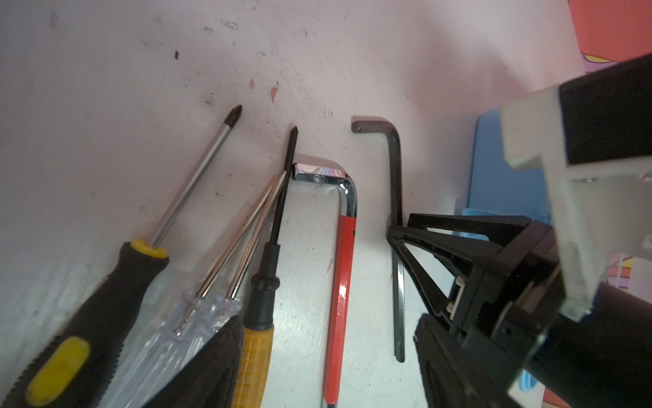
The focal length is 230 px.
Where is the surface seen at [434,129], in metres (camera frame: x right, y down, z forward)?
(0.099, -0.063, 0.215)

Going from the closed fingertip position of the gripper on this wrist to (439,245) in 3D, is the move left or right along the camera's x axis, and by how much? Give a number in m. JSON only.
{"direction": "right", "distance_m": 0.069}

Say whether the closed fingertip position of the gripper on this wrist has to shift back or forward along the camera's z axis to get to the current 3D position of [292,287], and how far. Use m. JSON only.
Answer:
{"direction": "forward", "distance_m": 0.055}

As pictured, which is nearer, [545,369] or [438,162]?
[545,369]

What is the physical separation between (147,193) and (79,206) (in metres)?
0.023

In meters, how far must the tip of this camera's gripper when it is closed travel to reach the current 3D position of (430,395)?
0.042

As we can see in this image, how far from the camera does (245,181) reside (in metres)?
0.127

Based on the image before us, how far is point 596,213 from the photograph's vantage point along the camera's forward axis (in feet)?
0.302

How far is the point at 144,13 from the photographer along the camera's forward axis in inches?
3.86

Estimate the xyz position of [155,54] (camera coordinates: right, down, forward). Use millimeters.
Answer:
(-77, -61, 101)

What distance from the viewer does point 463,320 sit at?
126 millimetres

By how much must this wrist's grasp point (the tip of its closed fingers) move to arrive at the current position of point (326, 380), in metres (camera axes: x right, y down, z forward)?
(-0.001, 0.071, 0.072)

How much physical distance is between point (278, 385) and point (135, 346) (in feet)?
0.290

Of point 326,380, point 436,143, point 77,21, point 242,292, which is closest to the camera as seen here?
point 77,21

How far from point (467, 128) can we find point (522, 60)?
165mm

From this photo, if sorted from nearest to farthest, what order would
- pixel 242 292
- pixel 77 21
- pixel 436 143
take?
pixel 77 21
pixel 242 292
pixel 436 143

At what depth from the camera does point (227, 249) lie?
12.1 centimetres

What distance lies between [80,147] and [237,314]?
0.101 metres

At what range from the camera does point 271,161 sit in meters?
0.134

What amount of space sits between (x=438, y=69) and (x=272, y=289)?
0.224m

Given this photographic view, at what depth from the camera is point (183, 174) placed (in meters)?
0.111

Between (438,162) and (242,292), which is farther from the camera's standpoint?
(438,162)

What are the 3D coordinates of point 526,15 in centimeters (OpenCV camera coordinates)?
(26.3, -23.0, 30.3)

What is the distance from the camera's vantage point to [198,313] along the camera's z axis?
0.360ft

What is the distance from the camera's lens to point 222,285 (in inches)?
4.94

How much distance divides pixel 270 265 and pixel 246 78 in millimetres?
96

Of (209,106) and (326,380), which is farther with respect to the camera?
(326,380)
